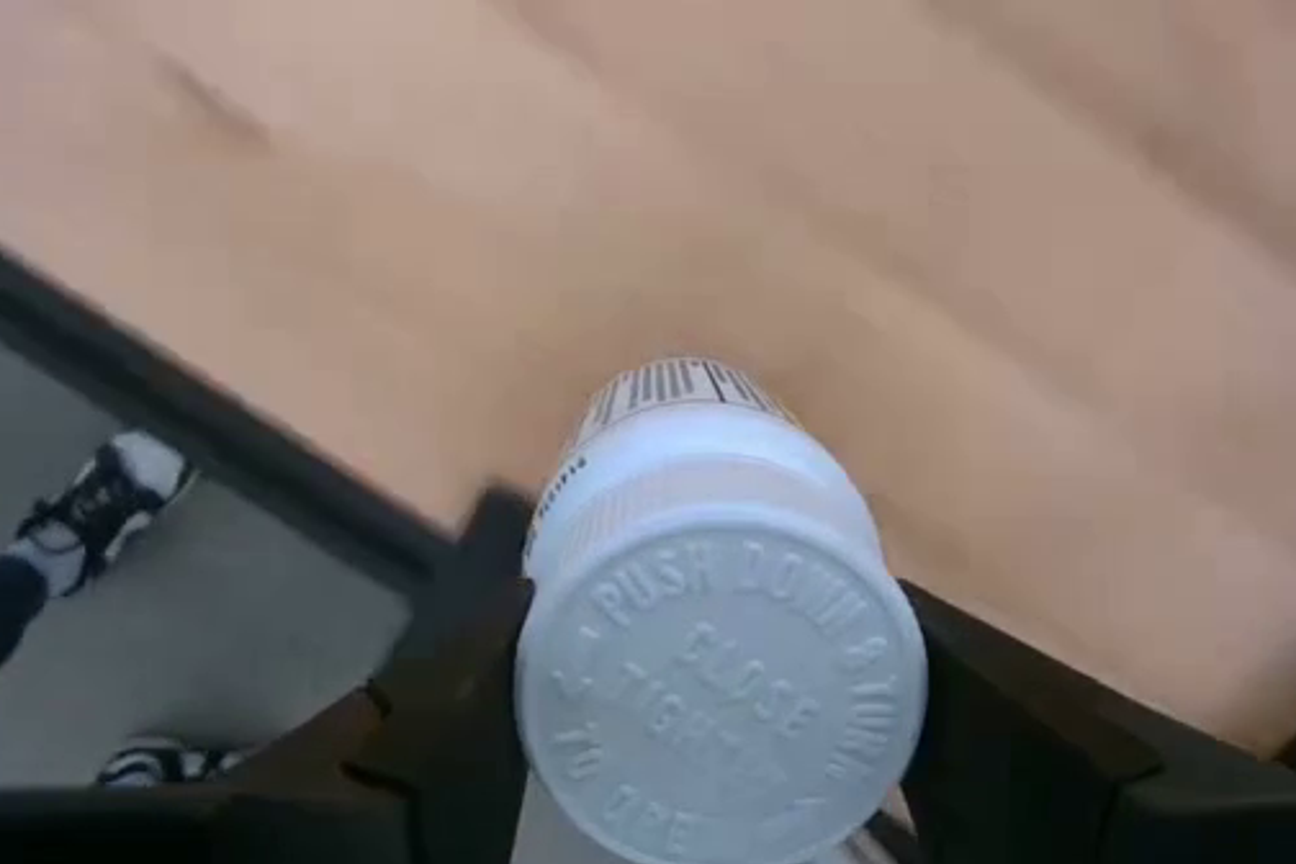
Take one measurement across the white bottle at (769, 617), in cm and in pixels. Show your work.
Actual size ~ 3.9 cm
Edges: (528, 617), (914, 617)
Apparent size = 914 - 528 = 386 px
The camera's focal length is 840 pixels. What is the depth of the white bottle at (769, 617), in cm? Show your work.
Depth = focal length * actual size / apparent size = 840 * 3.9 / 386 = 8.5 cm
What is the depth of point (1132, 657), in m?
0.187
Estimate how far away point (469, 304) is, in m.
0.182
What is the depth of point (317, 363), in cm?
18.7
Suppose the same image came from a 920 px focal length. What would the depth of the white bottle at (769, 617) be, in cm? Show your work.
Depth = focal length * actual size / apparent size = 920 * 3.9 / 386 = 9.3 cm
